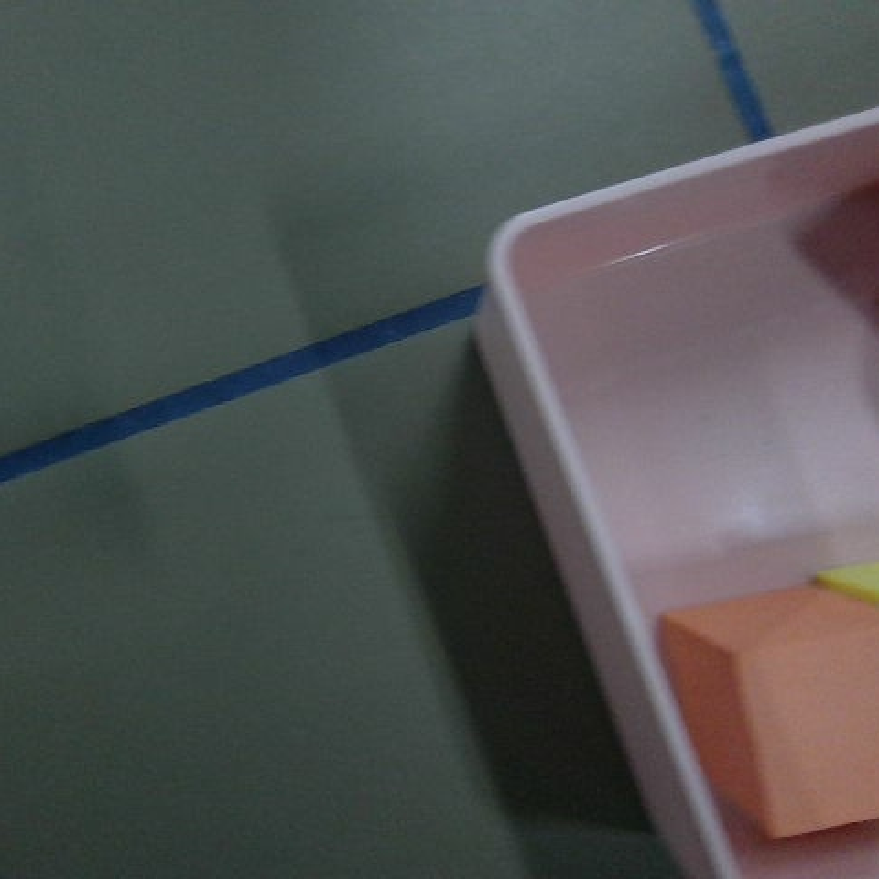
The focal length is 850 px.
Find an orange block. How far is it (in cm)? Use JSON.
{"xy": [788, 676], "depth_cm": 27.1}
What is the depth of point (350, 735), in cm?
33.4
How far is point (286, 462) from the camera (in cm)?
33.6
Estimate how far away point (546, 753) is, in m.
0.333
